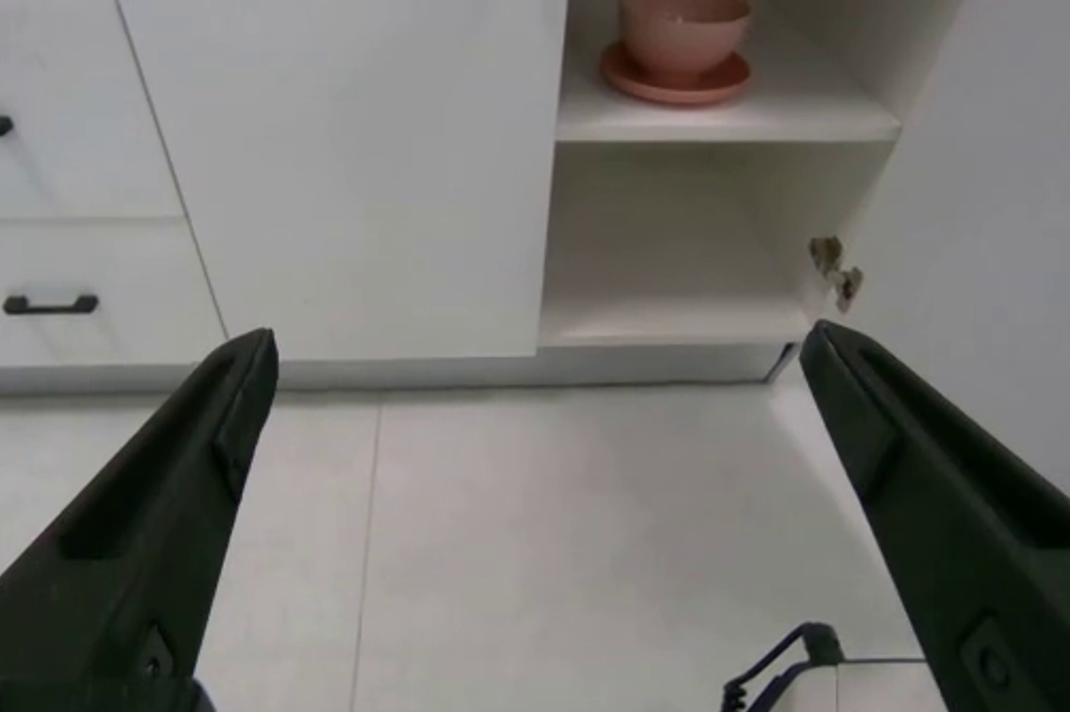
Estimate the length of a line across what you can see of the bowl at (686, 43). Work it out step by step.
Real size ≈ 12.3 cm
Edge pixels: (624, 43), (739, 43)
Size in the image = 739 − 624 = 115 px
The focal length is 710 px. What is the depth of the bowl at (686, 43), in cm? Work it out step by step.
Depth = focal length × real size / size in the image = 710 × 12.3 / 115 = 75.9 cm
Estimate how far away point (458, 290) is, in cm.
83.4
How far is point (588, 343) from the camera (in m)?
0.934
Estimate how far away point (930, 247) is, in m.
0.731
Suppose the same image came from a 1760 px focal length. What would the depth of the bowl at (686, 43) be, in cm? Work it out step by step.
Depth = focal length × real size / size in the image = 1760 × 12.3 / 115 = 188.2 cm
